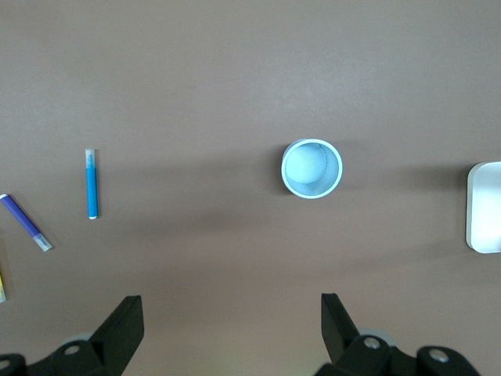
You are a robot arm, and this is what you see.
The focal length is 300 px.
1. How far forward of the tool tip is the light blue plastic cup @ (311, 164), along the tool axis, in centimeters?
38.4 cm.
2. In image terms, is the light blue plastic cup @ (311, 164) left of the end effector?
No.
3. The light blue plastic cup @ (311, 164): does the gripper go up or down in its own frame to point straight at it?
Up.
